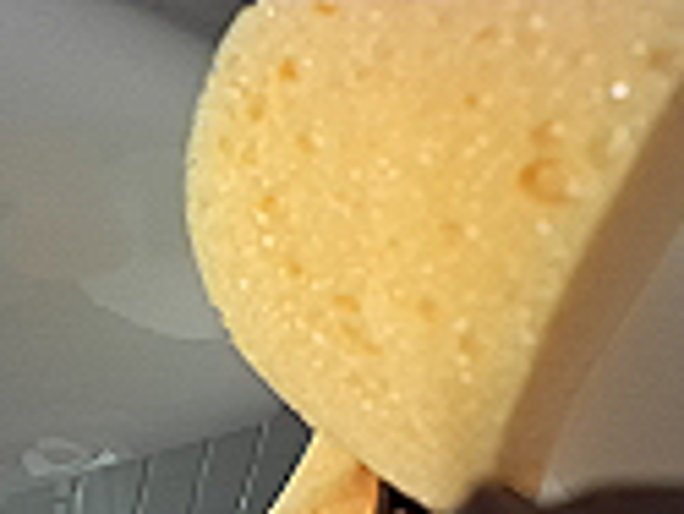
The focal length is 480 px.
Of the two, the surface at <128, 144> and the surface at <205, 456>, the one nearest the camera is the surface at <128, 144>.
The vector from the surface at <248, 445> to the surface at <292, 423> has a length of 7.4 cm.
From the viewpoint of this photo, the surface at <150, 41> is 30.6 cm away.
